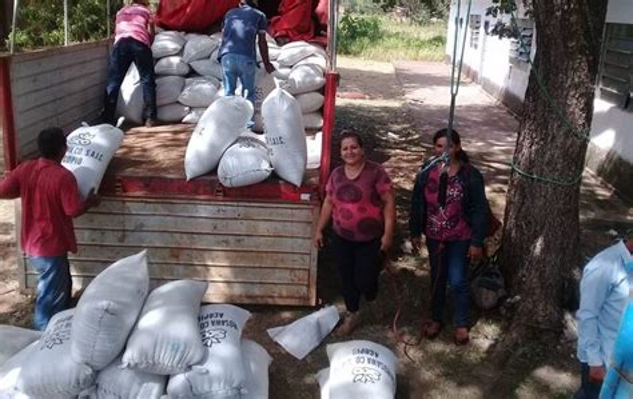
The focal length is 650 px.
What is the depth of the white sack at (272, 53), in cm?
639.8
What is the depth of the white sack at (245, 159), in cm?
390.4
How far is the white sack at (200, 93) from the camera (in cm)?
557.4
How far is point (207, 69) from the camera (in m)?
5.914
